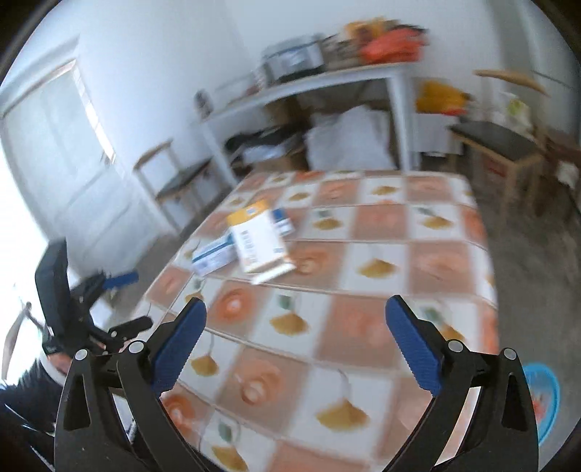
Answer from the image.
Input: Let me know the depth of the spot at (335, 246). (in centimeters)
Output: 35.4 cm.
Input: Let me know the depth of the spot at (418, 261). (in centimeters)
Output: 28.0 cm.
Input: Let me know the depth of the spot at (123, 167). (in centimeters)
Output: 124.8 cm.
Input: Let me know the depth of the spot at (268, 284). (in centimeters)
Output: 34.0 cm.
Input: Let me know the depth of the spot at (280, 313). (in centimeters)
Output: 29.3 cm.
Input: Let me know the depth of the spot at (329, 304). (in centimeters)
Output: 28.0 cm.
